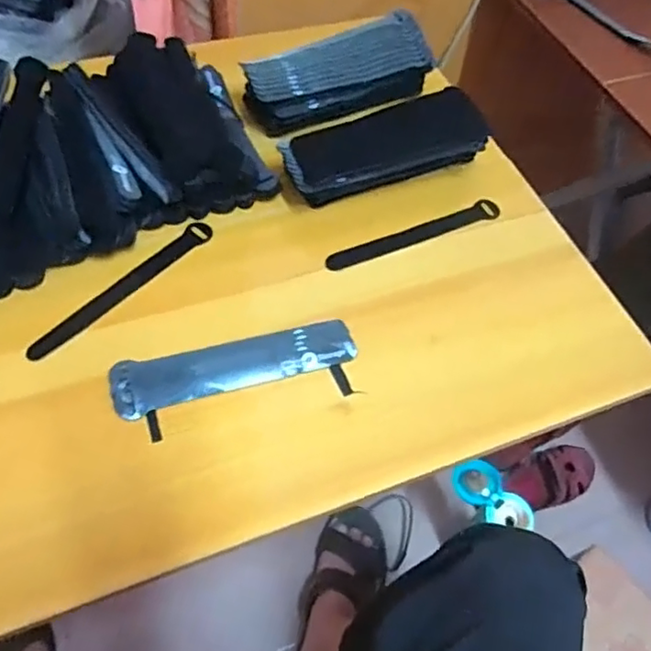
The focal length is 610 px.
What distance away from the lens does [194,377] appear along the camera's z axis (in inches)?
19.72

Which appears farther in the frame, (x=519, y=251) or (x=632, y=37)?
(x=632, y=37)

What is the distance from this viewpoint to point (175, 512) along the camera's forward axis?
44.9 centimetres

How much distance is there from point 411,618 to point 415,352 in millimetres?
211

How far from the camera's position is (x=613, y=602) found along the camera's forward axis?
0.702m

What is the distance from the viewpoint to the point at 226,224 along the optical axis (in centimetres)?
59.7

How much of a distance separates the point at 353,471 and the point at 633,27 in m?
0.711

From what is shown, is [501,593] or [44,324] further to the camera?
[44,324]

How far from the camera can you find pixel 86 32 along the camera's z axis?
143.5 centimetres

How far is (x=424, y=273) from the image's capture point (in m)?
0.572

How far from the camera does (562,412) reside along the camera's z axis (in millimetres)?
500

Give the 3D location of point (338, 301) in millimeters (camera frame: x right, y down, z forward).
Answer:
(12, -22, 551)

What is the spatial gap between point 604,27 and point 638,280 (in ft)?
1.126

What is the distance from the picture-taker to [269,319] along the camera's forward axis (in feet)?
1.759

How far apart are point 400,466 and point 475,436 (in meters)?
0.067

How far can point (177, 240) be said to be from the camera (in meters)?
0.579

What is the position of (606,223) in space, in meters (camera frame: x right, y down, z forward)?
(0.426, -0.155, 0.918)

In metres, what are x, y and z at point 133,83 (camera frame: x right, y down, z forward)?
(-0.196, -0.246, 0.618)

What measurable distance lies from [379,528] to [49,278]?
0.622 metres

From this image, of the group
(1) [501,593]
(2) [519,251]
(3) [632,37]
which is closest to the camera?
(1) [501,593]

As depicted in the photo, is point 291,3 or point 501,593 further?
point 291,3

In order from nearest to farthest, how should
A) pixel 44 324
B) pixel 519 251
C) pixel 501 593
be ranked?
pixel 501 593 < pixel 44 324 < pixel 519 251

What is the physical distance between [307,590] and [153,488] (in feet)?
1.598
